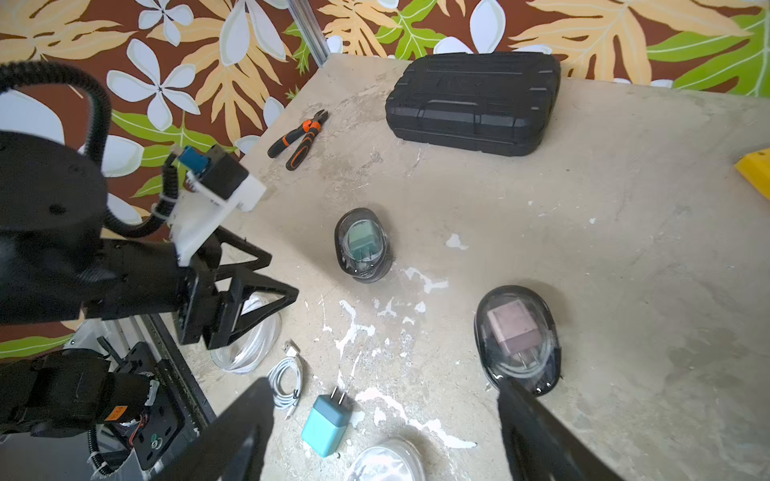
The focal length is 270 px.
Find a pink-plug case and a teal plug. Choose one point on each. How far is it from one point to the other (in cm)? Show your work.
Pink-plug case: at (517, 337), depth ≈ 27.9 cm
Teal plug: at (327, 425), depth ≈ 30.6 cm
Difference in the image plane ≈ 22.6 cm
Depth difference = 30.6 − 27.9 = 2.7 cm
Distance = √(difference in the image plane² + depth difference²) = √(22.6² + 2.7²) = 22.8 cm
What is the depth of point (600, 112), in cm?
39.1
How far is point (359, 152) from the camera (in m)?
0.526
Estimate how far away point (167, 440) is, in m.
0.385
